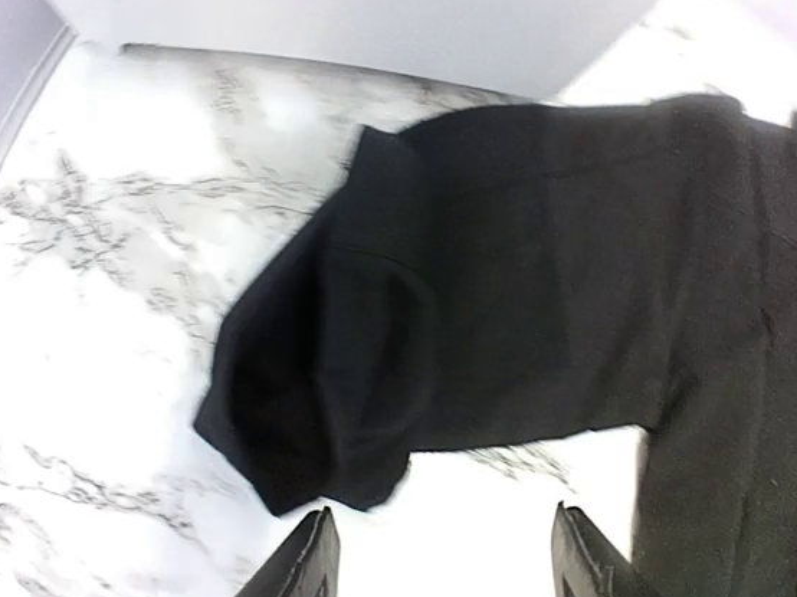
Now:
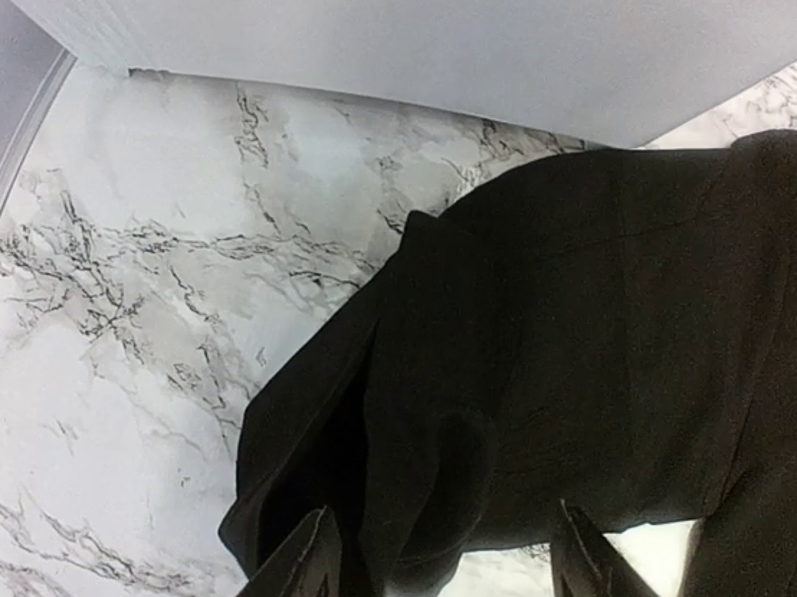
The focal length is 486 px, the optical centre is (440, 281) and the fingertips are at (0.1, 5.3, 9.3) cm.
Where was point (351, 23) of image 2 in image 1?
out of view
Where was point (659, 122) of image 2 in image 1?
[567, 74]
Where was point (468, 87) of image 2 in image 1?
[409, 48]
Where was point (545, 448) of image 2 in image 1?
[486, 356]
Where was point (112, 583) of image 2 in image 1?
[85, 508]
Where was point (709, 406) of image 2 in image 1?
[641, 323]
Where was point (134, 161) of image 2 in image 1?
[124, 122]
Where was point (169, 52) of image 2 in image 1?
[160, 27]
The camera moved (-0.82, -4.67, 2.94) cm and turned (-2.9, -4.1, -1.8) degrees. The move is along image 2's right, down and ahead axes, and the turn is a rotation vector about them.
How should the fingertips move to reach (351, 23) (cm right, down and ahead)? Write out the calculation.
In image 1: out of view, so can't triangulate
Depth ≈ 13.9 cm
Right of the camera ≈ -2.8 cm
Down from the camera ≈ -8.3 cm
Offset = (right, down, depth) - fingertips = (-2.8, -8.3, 13.9) - (0.1, 5.3, 9.3) = (-2.9, -13.6, 4.6) cm
Would the fingertips close on that exact spot? no
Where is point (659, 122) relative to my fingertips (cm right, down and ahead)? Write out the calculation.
In image 1: (567, 74)
Lens distortion: too large to triangulate
Depth ≈ 17.4 cm
Right of the camera ≈ 8.8 cm
Down from the camera ≈ -6.3 cm
Offset = (right, down, depth) - fingertips = (8.8, -6.3, 17.4) - (0.1, 5.3, 9.3) = (8.7, -11.6, 8.1) cm
Would the fingertips close on that exact spot? no
